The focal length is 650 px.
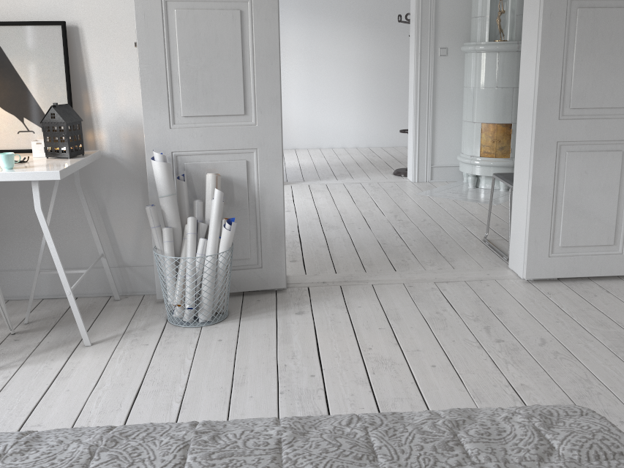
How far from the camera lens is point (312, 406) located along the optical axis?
7.59 feet

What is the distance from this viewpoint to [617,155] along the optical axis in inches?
133

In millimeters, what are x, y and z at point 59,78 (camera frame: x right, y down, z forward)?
(-1205, -743, 3109)

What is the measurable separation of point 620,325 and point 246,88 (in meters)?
2.08

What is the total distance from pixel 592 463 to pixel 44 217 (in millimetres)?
2336

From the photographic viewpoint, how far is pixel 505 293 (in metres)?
3.38

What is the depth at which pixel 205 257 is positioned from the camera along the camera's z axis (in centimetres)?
306

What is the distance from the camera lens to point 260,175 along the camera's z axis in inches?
129

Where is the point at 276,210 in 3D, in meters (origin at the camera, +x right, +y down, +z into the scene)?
(-0.18, -0.12, 3.34)

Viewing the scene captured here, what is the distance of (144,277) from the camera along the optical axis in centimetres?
345

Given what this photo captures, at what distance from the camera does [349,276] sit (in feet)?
12.1

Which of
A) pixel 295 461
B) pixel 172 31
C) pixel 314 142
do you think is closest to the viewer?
pixel 295 461

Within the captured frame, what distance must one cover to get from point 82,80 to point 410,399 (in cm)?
216

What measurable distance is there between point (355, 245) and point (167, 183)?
63.8 inches

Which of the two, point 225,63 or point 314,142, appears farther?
point 314,142

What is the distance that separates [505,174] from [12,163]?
2929 mm

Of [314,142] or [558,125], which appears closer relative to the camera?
[558,125]

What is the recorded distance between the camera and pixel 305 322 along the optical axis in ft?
10.0

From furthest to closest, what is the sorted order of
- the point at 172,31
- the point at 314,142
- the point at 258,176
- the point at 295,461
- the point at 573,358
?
the point at 314,142 > the point at 258,176 > the point at 172,31 > the point at 573,358 > the point at 295,461

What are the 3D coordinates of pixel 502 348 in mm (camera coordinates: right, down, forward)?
(809, 485, 2742)

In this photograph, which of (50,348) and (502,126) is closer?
(50,348)

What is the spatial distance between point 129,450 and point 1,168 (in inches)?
80.6

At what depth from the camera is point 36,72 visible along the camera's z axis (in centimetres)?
310
